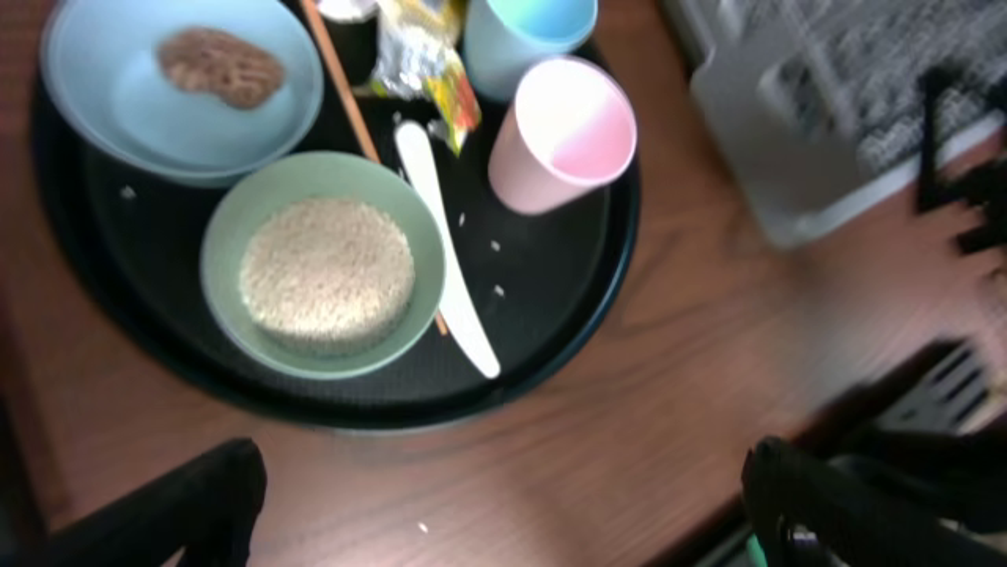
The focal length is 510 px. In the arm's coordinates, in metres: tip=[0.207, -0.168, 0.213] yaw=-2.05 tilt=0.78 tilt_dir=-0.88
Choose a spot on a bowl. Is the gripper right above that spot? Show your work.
Bowl: at (169, 131)
Going straight down, the gripper lands at: (370, 430)
Offset right in the picture ≈ -0.124 m
Offset up in the picture ≈ 0.164 m
Picture right, in the arm's axes = (cos(yaw), sin(yaw)) = (cos(-2.05), sin(-2.05)) = (-0.461, -0.887)
Picture up, in the arm's axes = (-sin(yaw), cos(yaw)) = (0.887, -0.461)
Move = offset right · picture right + offset up · picture up = -0.124 · (-0.461, -0.887) + 0.164 · (0.887, -0.461) = (0.203, 0.034) m
Target = tip + move = (0.207, -0.168) + (0.203, 0.034) = (0.410, -0.134) m
Length of the move = √(0.203² + 0.034²) = 0.206 m
Lined up (within 0.02 m)? 0.206 ≥ 0.02, so no
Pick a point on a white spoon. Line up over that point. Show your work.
White spoon: at (460, 314)
Going straight down, the gripper lands at: (370, 430)
Offset right in the picture ≈ 0.053 m
Offset up in the picture ≈ 0.071 m
Picture right, in the arm's axes = (cos(yaw), sin(yaw)) = (cos(-2.05), sin(-2.05)) = (-0.461, -0.887)
Picture up, in the arm's axes = (-sin(yaw), cos(yaw)) = (0.887, -0.461)
Move = offset right · picture right + offset up · picture up = 0.053 · (-0.461, -0.887) + 0.071 · (0.887, -0.461) = (0.039, -0.080) m
Target = tip + move = (0.207, -0.168) + (0.039, -0.080) = (0.246, -0.248) m
Length of the move = √(0.039² + (-0.080)²) = 0.089 m
Lined up before moving (within 0.02 m)? 0.089 ≥ 0.02, so no
